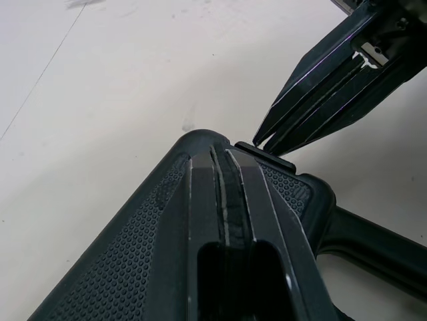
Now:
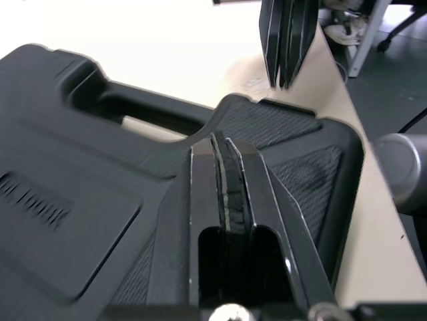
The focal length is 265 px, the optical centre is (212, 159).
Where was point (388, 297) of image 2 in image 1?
out of view
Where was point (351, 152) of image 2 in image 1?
moved
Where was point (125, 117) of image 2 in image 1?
hidden
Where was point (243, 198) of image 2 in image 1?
on the gripper
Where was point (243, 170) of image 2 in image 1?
on the gripper
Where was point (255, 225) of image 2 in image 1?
on the gripper
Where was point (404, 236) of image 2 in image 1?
out of view
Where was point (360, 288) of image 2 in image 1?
out of view
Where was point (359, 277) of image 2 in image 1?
out of view
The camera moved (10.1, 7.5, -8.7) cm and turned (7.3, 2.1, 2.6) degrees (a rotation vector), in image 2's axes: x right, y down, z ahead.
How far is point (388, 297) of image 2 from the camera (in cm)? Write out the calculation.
Same point in image 1: out of view, so can't triangulate
Depth by eye ~ 11.3 cm
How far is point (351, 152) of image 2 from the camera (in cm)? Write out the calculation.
Same point in image 1: it moved, so can't triangulate
Depth by eye ~ 11.7 cm
